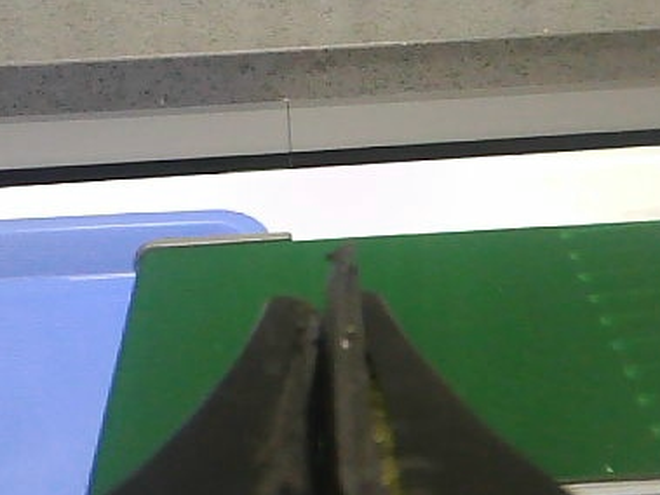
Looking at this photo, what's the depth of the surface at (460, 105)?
Somewhere near 59.0 cm.
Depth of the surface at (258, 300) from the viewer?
Roughly 40.6 cm.
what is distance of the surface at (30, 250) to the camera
52.0 cm.
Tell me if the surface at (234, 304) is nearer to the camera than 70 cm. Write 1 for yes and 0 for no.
1
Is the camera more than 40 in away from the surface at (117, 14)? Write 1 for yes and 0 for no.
0
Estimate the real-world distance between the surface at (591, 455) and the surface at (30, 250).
They're about 34.5 cm apart.
